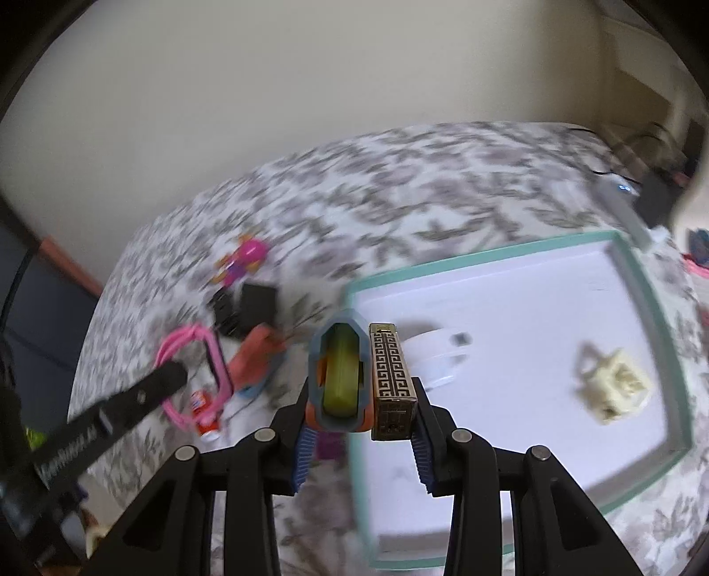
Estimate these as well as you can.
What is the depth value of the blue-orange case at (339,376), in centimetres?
8.7

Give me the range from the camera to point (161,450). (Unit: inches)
9.8

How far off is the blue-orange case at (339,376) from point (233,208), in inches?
18.5

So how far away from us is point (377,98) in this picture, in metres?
0.373

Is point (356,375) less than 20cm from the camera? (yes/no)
yes

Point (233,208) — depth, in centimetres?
44.0

